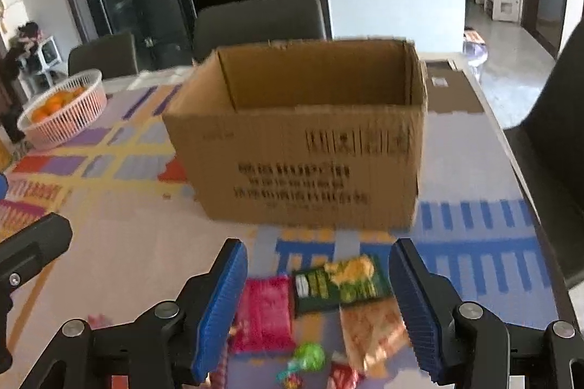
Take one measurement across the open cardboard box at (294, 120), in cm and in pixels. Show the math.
True size ≈ 20.4 cm
Edge pixels: (292, 227), (297, 40)
Size in the image = √((297 − 292)² + (227 − 40)²) = 187 px
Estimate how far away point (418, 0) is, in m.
1.250
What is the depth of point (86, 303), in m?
0.286
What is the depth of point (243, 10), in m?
0.802
